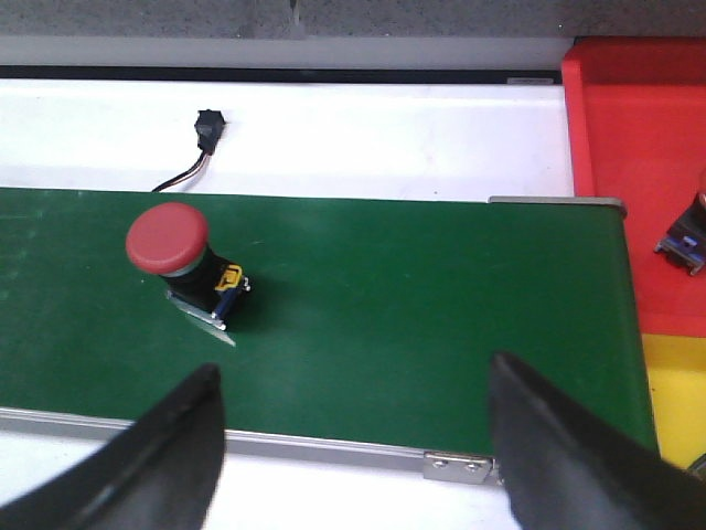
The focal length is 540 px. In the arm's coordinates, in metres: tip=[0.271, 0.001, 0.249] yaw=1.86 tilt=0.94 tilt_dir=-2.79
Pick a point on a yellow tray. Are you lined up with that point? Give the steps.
Yellow tray: pixel (673, 387)
Where the gripper would land if lowered straight down: (396, 513)
Gap right in the picture ≈ 0.167 m
Gap up in the picture ≈ 0.072 m
Picture right, in the arm's axes = (cos(yaw), sin(yaw)) = (cos(1.86), sin(1.86)) = (-0.285, 0.958)
Picture up, in the arm's axes = (-sin(yaw), cos(yaw)) = (-0.958, -0.285)
Move = gap right × picture right + gap up × picture up = 0.167 × (-0.285, 0.958) + 0.072 × (-0.958, -0.285) = (-0.117, 0.139) m
Target = tip + move = (0.271, 0.001) + (-0.117, 0.139) = (0.154, 0.140) m
Distance to move = √((-0.117)² + 0.139²) = 0.182 m
Lined up (within 0.02 m)? 0.182 ≥ 0.02, so no
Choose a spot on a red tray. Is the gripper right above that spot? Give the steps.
Red tray: pixel (640, 166)
Where the gripper would land if lowered straight down: (396, 513)
Gap right in the picture ≈ 0.192 m
Gap up in the picture ≈ 0.235 m
Picture right, in the arm's axes = (cos(yaw), sin(yaw)) = (cos(1.86), sin(1.86)) = (-0.285, 0.958)
Picture up, in the arm's axes = (-sin(yaw), cos(yaw)) = (-0.958, -0.285)
Move = gap right × picture right + gap up × picture up = 0.192 × (-0.285, 0.958) + 0.235 × (-0.958, -0.285) = (-0.280, 0.117) m
Target = tip + move = (0.271, 0.001) + (-0.280, 0.117) = (-0.009, 0.118) m
Distance to move = √((-0.280)² + 0.117²) = 0.303 m
Lined up (within 0.02 m)? 0.303 ≥ 0.02, so no
